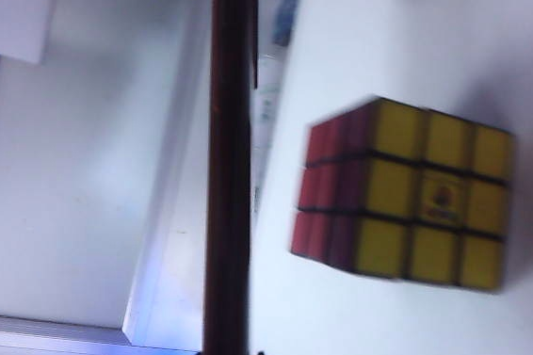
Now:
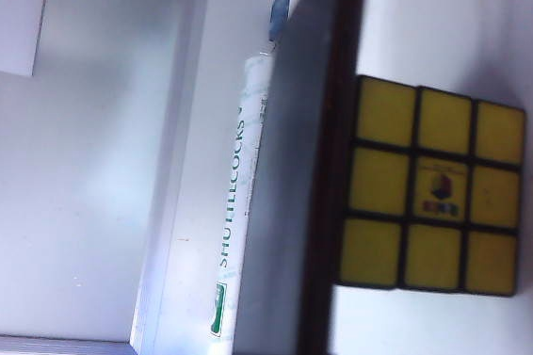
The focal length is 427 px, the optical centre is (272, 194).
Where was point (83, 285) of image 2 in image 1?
[79, 273]
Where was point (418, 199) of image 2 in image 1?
[422, 205]
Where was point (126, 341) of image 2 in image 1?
[119, 328]
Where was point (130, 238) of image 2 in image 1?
[128, 229]
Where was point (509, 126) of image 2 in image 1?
[501, 147]
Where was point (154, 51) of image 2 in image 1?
[160, 47]
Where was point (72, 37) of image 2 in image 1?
[79, 29]
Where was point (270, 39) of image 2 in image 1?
[274, 41]
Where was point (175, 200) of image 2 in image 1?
[174, 193]
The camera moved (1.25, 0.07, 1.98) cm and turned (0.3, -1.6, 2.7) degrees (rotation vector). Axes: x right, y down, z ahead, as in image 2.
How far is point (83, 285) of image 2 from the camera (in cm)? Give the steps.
Match in image 1: (79, 273)
Lens distortion: small
Corrected for the turn = (79, 273) rotated by (-0.3, 1.6, -2.7) degrees = (97, 283)
Parallax in x = 97 - 83 = 14 px
Pixels from centre = 97 - 272 = -175 px
Depth = (focal length * move right - pixels from centre * move ahead) / parallax = (427 * 1.25 - (-175) * 1.98) / 14 = (533.75 - (-346.5)) / 14 = 880.25 / 14 = 62.9 cm
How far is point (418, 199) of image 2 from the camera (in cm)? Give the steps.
Match in image 1: (422, 205)
Lens distortion: small
Corrected for the turn = (422, 205) rotated by (-0.3, 1.6, -2.7) degrees = (436, 200)
Parallax in x = 436 - 418 = 18 px
Pixels from centre = 436 - 272 = 164 px
Depth = (focal length * move right - pixels from centre * move ahead) / parallax = (427 * 1.25 - 164 * 1.98) / 18 = (533.75 - 324.72) / 18 = 209.03 / 18 = 11.6 cm
